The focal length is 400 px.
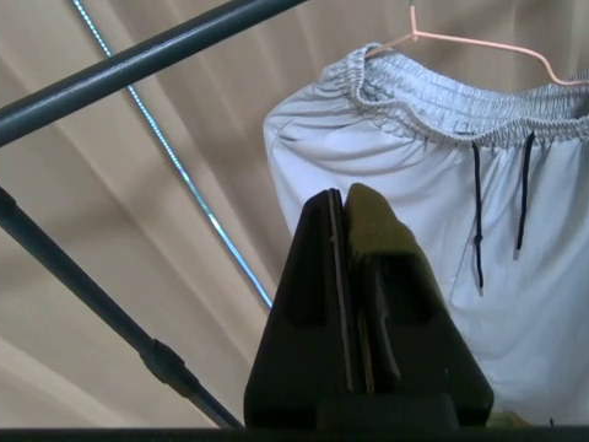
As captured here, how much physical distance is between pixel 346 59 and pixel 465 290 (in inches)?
12.43

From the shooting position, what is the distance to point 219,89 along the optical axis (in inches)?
20.96

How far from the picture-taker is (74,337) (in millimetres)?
711

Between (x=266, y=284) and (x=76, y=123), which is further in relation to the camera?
(x=266, y=284)

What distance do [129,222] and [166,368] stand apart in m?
0.257

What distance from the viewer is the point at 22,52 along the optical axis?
17.31 inches

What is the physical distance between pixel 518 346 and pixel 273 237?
413 millimetres

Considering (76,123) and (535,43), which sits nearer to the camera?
(76,123)

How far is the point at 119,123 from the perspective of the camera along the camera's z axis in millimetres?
503

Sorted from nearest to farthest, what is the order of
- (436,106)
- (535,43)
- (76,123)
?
(436,106)
(76,123)
(535,43)

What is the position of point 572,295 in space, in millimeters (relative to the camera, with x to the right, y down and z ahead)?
(320, 86, 442)

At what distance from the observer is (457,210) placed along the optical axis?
43.1 centimetres

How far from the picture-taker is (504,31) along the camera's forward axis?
2.100ft

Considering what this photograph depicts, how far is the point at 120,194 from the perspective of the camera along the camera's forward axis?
57.4cm

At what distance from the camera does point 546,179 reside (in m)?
0.355

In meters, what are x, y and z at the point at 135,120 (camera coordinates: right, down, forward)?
(-0.198, -0.125, 0.504)

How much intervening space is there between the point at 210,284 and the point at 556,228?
541 millimetres

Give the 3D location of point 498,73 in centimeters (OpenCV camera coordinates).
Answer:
(36.0, -26.1, 68.5)

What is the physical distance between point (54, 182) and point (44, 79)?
138 mm

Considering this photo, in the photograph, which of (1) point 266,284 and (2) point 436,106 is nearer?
(2) point 436,106

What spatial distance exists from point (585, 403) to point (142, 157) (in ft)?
2.370

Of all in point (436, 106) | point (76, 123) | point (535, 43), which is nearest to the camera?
point (436, 106)

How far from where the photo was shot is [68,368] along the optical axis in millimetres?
755
